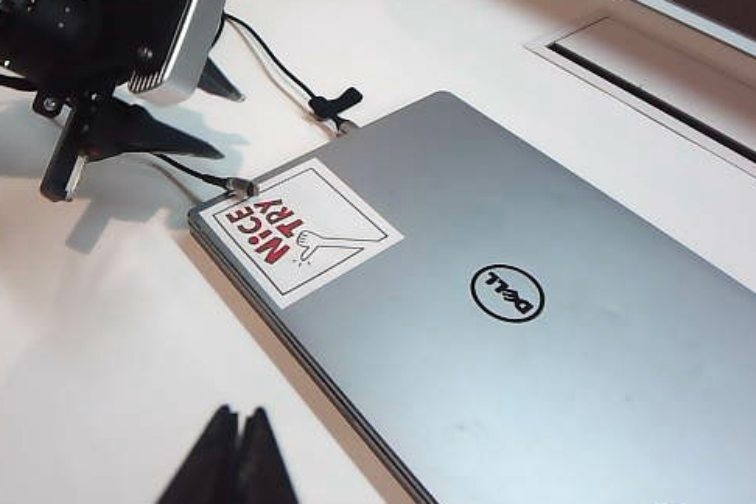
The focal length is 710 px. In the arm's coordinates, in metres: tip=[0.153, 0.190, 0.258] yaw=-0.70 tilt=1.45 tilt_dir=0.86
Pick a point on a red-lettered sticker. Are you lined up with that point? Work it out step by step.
Red-lettered sticker: at (290, 232)
Going straight down, the gripper lands: below the picture
Gap right in the picture ~ 0.006 m
Gap up in the picture ~ 0.256 m
Picture right, in the arm's axes = (cos(yaw), sin(yaw)) = (cos(-0.70), sin(-0.70)) = (0.765, -0.644)
Picture up, in the arm's axes = (-sin(yaw), cos(yaw)) = (0.644, 0.765)
Move = gap right * picture right + gap up * picture up = 0.006 * (0.765, -0.644) + 0.256 * (0.644, 0.765) = (0.169, 0.192) m
Goal = tip + move = (0.153, 0.190) + (0.169, 0.192) = (0.322, 0.382) m
Distance to move = sqrt(0.169**2 + 0.192**2) = 0.256 m
Lined up (within 0.02 m)? 0.256 >= 0.02, so no
